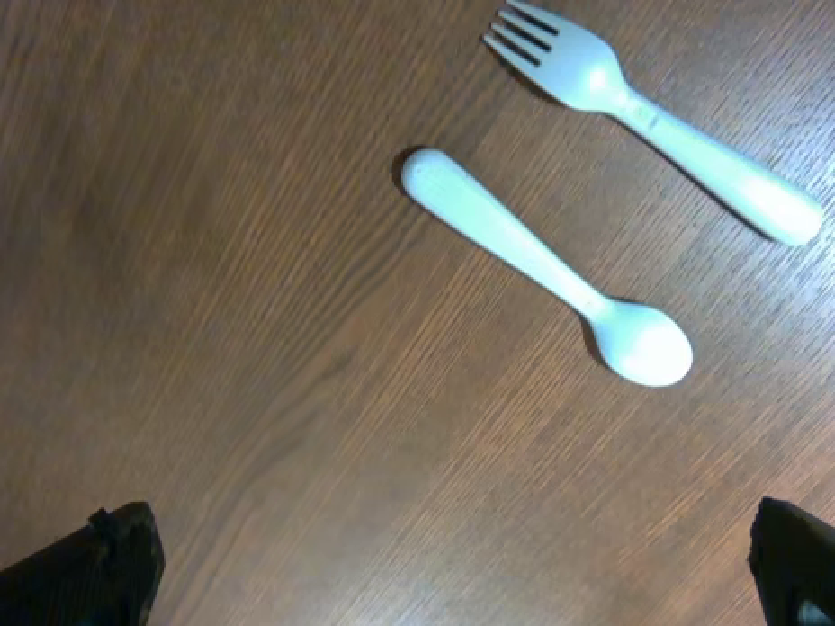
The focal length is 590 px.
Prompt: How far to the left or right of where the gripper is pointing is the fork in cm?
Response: 4.2 centimetres to the right

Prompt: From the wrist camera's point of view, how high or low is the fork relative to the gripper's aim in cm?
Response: 7.2 centimetres up

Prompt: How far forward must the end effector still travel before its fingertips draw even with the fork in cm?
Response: 16.9 centimetres

